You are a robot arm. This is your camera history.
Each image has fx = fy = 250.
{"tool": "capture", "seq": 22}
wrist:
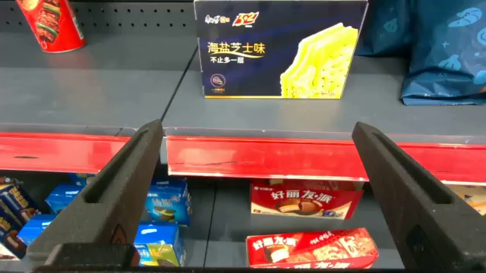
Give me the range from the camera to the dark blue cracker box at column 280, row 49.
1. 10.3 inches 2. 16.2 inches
1
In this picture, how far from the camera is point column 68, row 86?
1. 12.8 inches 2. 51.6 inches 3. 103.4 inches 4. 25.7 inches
1
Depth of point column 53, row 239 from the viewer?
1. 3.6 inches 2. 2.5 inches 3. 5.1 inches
2
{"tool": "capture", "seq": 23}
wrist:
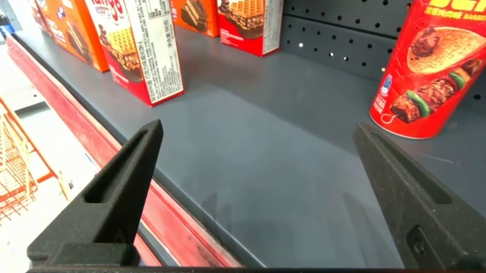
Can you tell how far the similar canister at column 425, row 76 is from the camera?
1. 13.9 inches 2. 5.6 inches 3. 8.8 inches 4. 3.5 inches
3
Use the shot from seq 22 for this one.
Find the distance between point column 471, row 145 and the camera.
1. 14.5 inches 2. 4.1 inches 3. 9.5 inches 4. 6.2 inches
3
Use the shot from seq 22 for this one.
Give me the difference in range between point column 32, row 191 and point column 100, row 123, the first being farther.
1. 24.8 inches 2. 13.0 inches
2
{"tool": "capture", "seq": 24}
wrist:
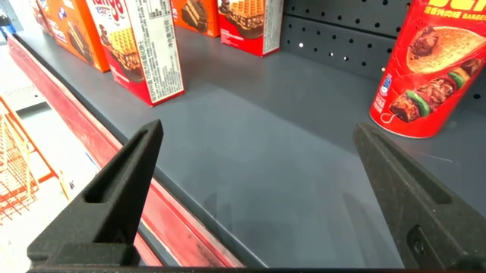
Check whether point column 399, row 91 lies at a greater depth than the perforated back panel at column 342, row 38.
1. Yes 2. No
2
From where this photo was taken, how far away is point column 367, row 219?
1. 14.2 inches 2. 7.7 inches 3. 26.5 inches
2
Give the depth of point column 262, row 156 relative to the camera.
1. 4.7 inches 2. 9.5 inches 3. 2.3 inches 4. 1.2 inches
2
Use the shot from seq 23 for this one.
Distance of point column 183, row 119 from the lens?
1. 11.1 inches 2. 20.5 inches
1
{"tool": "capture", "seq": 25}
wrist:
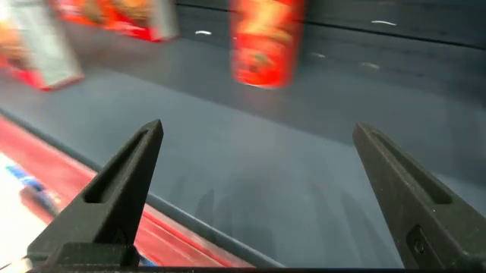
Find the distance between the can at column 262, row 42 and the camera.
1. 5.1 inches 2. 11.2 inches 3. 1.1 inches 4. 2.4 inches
2
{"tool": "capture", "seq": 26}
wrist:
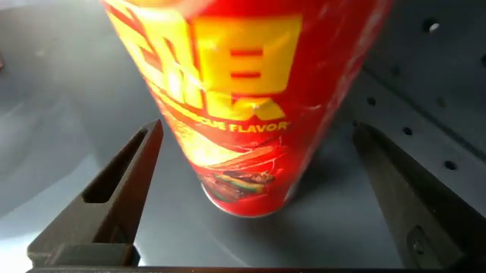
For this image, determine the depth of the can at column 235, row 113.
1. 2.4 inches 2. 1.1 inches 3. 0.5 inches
1
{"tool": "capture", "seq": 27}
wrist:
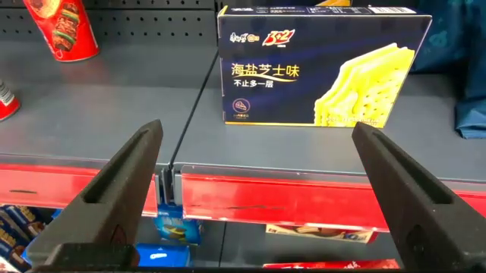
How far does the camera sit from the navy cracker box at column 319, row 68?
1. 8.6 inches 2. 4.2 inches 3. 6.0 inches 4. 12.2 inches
1
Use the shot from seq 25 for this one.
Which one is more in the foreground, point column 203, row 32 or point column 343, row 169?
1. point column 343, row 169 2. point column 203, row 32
1
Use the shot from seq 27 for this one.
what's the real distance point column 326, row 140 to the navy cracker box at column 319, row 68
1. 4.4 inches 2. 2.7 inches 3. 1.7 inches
2
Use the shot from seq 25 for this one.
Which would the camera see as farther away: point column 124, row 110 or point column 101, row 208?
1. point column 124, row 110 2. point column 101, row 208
1
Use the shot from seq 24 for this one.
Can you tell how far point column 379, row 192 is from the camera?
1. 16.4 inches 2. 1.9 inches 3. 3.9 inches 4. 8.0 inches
3
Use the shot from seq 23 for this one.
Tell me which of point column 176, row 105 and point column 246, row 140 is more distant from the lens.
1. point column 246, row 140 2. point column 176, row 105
2
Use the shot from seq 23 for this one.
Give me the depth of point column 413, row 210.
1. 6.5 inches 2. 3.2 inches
2
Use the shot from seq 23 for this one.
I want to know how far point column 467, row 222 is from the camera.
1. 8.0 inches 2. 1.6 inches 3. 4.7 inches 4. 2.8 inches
4
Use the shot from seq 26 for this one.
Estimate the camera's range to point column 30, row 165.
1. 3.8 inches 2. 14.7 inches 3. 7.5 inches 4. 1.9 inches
3
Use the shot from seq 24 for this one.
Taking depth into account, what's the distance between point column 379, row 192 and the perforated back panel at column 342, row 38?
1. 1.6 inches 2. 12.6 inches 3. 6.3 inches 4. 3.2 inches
2
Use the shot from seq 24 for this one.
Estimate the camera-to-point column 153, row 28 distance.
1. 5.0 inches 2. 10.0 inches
2
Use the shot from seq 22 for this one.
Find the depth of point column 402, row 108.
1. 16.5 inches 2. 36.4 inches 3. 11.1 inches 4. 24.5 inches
3
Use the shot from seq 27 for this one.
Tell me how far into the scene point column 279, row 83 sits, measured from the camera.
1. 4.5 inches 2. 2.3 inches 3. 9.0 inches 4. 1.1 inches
3
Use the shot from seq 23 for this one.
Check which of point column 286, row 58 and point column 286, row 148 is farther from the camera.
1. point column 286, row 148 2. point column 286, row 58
2
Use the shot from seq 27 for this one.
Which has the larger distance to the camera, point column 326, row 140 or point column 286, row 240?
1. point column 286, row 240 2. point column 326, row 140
1
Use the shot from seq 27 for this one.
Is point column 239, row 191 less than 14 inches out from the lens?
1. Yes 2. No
1
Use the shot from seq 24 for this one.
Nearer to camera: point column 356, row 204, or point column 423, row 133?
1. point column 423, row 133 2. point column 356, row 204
2
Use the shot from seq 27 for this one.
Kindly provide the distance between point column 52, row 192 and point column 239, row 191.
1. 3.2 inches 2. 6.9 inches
2
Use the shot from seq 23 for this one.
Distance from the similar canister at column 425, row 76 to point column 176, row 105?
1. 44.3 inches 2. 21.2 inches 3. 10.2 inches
3
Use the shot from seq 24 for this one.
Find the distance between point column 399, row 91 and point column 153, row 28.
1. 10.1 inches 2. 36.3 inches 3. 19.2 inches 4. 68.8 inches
1
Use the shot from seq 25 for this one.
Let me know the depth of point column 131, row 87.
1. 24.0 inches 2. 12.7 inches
2
